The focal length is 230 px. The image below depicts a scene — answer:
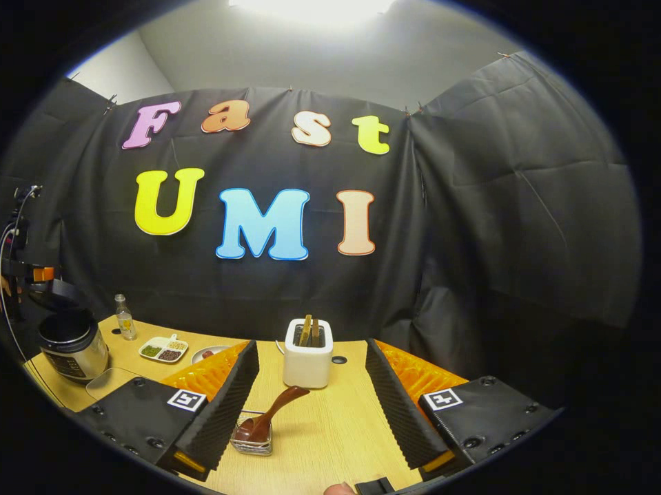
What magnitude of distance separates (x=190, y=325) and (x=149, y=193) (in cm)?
66.3

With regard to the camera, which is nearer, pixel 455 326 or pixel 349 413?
pixel 349 413

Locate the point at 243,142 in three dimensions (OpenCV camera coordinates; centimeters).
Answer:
(-35.5, -51.0, 78.0)

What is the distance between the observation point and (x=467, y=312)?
0.685 m

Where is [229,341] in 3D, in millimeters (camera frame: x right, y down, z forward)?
(-380, 408, 708)

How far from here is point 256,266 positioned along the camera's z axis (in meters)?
0.805

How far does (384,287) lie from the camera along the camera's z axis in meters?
0.919

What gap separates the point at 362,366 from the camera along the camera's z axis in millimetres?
607

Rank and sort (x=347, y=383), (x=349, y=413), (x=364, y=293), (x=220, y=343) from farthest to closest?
(x=364, y=293) → (x=220, y=343) → (x=347, y=383) → (x=349, y=413)

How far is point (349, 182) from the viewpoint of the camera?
0.901 meters

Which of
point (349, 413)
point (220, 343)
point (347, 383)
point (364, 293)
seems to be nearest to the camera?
point (349, 413)

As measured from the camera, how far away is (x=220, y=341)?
69.2 centimetres

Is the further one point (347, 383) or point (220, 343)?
point (220, 343)

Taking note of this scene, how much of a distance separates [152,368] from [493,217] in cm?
123.1

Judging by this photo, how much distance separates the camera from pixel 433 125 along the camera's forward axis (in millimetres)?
859

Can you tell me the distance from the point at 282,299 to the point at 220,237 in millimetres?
368

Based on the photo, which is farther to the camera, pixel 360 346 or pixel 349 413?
pixel 360 346

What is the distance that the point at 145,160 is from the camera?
631mm

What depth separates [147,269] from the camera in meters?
0.676

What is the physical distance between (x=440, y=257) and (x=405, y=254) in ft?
0.511

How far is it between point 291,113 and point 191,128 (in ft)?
1.526

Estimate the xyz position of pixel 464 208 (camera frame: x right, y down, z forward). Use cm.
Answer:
(52.2, -17.3, 73.1)

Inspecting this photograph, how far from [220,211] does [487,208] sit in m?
0.996
